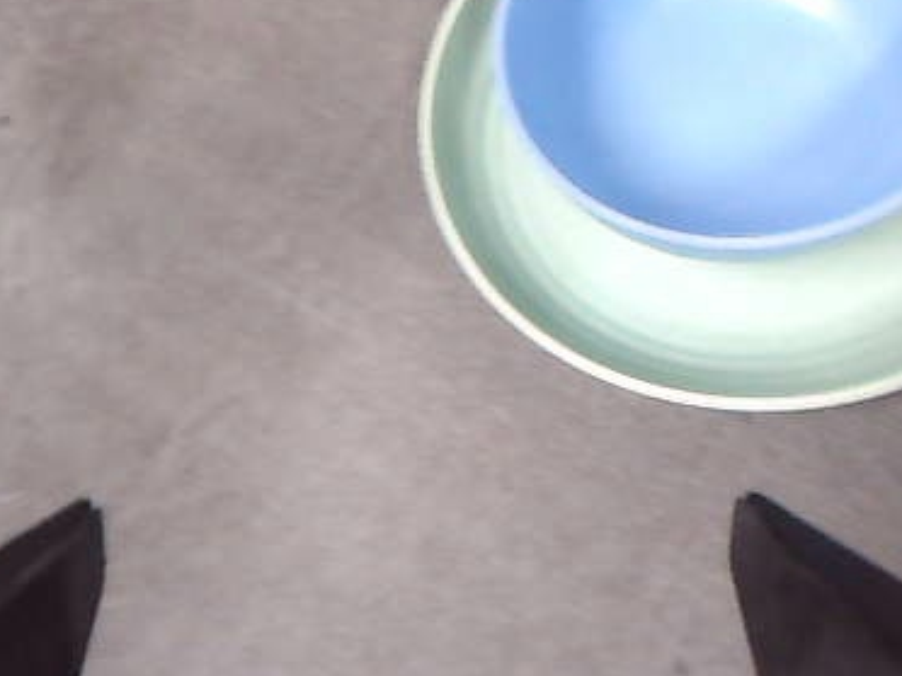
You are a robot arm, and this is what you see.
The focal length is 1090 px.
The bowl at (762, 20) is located 28.4cm from the end effector's fingertips.
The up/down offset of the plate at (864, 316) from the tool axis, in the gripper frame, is 5.4cm down.
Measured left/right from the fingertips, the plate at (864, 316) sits 12.7cm to the right.
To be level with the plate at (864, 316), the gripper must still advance 18.3cm.
